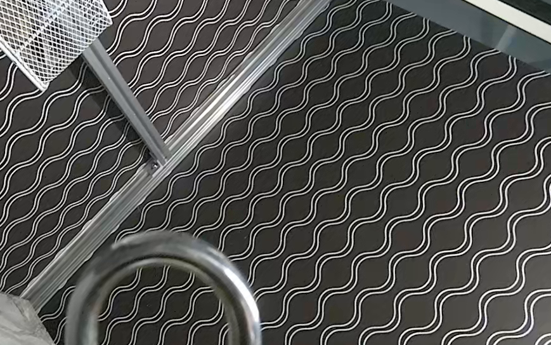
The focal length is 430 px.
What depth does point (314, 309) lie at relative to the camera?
29.51 inches

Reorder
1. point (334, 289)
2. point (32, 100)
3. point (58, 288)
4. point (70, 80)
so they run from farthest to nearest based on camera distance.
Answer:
1. point (58, 288)
2. point (334, 289)
3. point (70, 80)
4. point (32, 100)

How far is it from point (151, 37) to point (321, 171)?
1.267 ft

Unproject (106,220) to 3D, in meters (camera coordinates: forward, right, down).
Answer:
(0.848, -0.364, 0.094)

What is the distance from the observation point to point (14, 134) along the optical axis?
22.76 inches

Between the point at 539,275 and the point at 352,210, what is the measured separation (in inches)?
10.71

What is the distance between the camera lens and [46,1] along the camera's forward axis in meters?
0.372

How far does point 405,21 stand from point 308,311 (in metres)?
0.579

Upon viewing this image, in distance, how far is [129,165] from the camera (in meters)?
0.842

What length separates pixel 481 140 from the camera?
0.836m

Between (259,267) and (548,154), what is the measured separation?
1.601 feet

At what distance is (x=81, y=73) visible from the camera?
626 mm

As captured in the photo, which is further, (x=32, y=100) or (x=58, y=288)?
(x=58, y=288)

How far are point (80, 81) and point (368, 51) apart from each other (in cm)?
58.4

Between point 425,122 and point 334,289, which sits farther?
point 425,122

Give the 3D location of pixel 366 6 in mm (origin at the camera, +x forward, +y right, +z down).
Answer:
(1004, 173, -321)

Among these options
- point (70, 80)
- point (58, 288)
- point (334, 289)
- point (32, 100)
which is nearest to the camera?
point (32, 100)

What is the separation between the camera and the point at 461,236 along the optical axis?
2.528ft

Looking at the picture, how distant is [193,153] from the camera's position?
2.996 feet

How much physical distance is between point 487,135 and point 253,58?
45.4 cm

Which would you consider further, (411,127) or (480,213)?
(411,127)

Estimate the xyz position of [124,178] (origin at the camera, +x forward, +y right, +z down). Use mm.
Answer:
(854, -322, 11)

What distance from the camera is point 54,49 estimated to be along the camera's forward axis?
1.330ft
